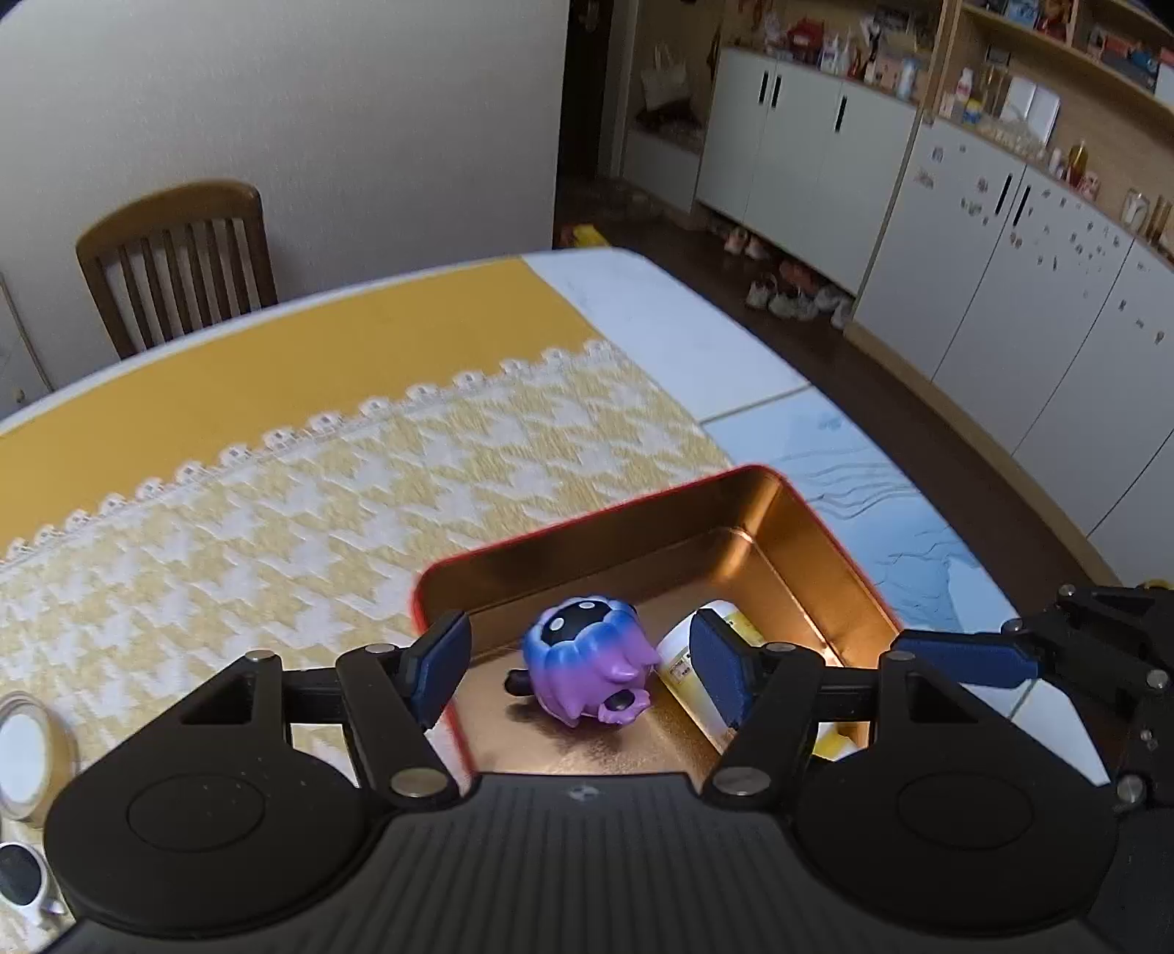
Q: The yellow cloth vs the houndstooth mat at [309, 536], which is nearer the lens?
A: the houndstooth mat
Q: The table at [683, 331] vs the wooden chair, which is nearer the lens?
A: the table
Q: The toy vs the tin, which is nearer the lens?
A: the toy
